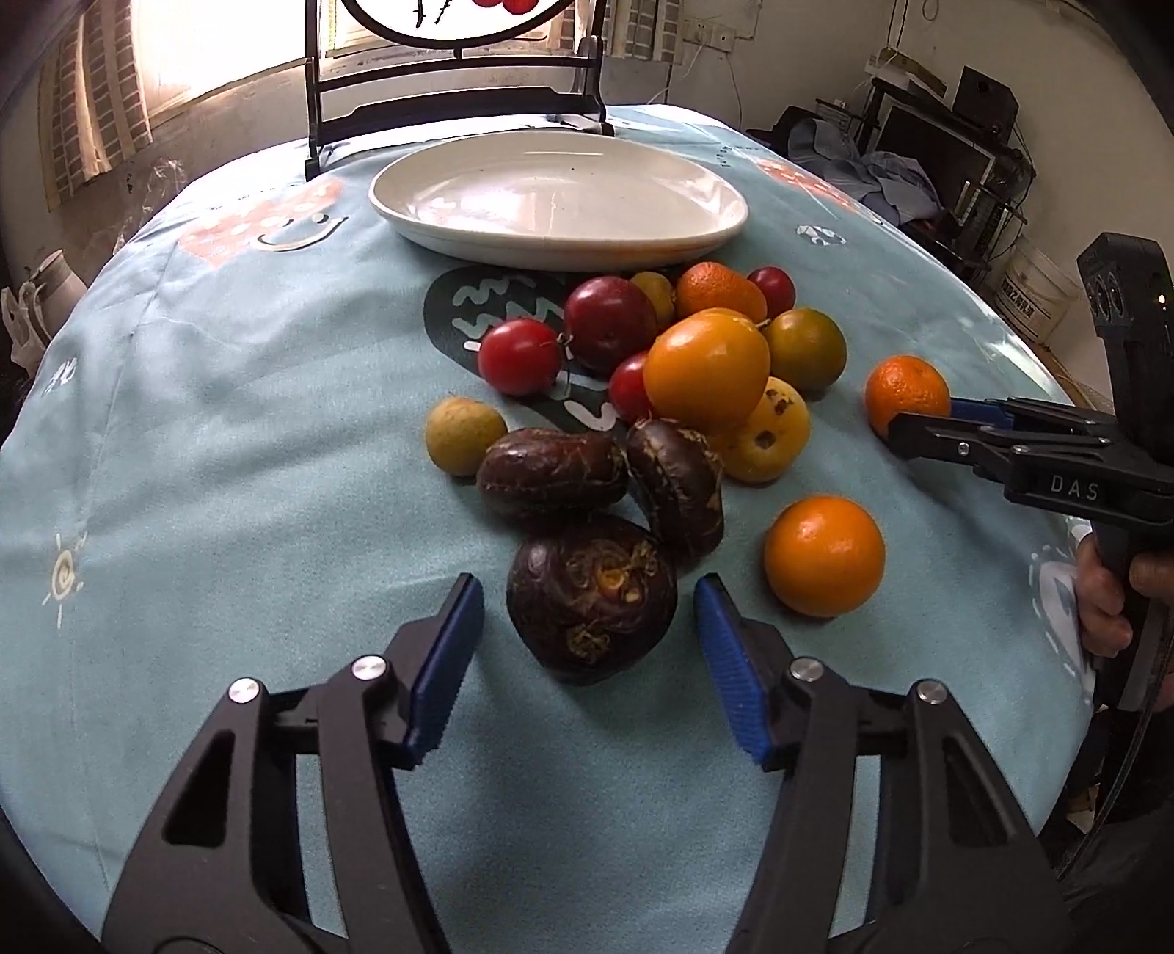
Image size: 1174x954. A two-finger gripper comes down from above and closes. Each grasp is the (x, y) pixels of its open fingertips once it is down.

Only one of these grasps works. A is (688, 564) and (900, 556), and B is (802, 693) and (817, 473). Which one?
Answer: B

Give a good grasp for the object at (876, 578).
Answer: [[758, 495], [864, 643]]

